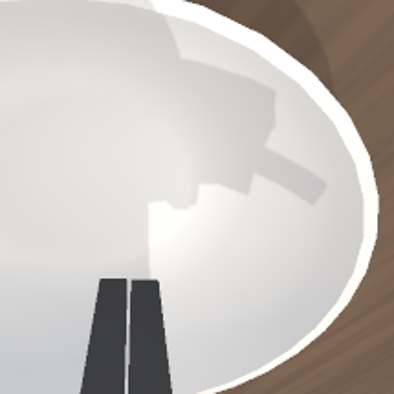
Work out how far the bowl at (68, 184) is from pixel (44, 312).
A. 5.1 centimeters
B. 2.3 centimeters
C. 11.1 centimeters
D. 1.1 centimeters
A
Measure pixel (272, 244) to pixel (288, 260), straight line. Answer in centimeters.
0.6 centimeters
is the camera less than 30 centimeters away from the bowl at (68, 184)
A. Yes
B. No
A
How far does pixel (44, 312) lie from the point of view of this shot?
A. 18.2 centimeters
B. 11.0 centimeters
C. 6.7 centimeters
A
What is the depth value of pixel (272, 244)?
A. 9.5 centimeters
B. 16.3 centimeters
B
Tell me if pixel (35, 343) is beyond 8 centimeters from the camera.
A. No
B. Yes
B
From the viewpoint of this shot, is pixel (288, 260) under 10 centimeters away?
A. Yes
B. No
B
